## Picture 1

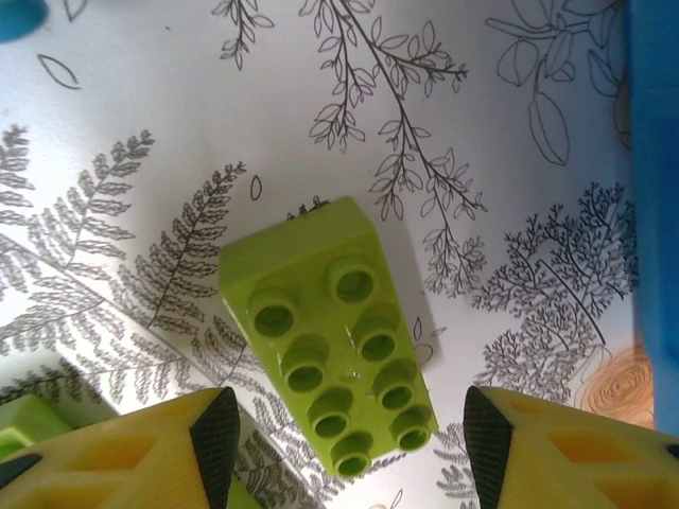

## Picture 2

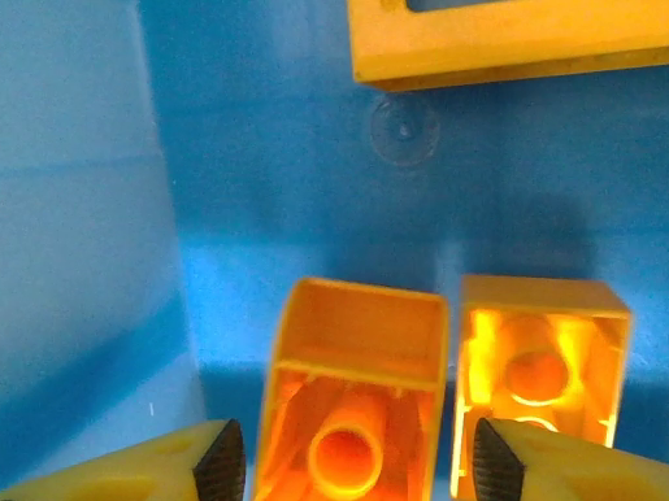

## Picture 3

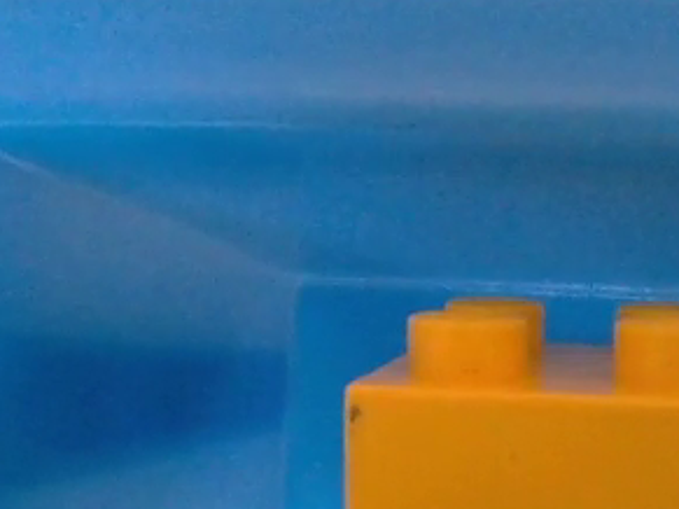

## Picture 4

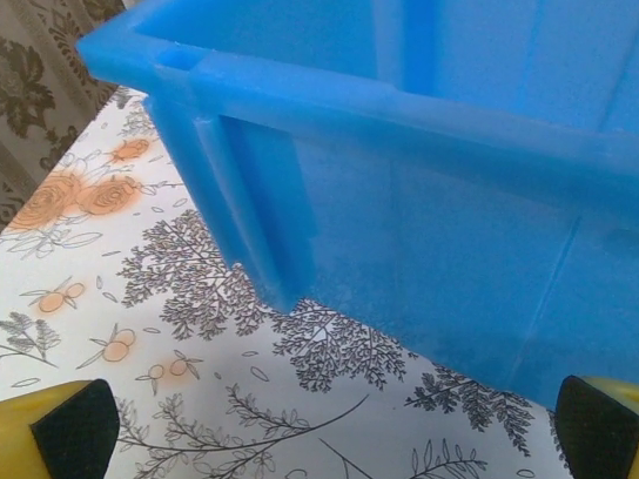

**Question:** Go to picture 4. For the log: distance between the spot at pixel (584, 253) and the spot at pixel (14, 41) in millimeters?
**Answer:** 381 mm

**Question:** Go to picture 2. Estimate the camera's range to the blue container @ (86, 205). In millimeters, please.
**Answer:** 107 mm

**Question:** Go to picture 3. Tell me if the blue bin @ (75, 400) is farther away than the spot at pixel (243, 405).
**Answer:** No

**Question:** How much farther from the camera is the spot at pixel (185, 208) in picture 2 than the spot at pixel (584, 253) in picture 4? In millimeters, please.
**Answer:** 49 mm

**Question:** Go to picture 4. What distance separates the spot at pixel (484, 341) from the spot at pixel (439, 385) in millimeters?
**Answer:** 35 mm

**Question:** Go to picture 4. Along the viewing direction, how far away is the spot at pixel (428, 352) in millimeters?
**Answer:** 164 mm

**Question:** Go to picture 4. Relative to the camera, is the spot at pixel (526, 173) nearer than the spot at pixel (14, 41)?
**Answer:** Yes

